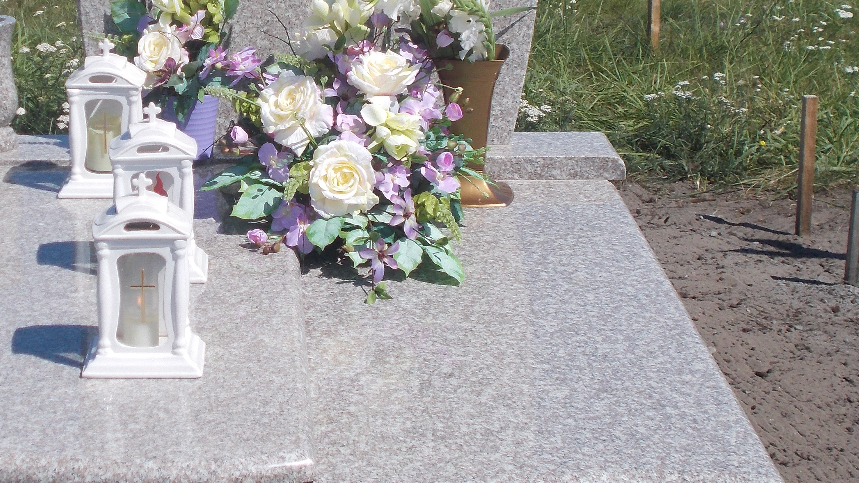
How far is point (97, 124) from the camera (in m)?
4.692
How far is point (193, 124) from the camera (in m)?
4.324
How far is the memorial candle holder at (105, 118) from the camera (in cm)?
476.0
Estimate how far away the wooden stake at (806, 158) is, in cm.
562.0
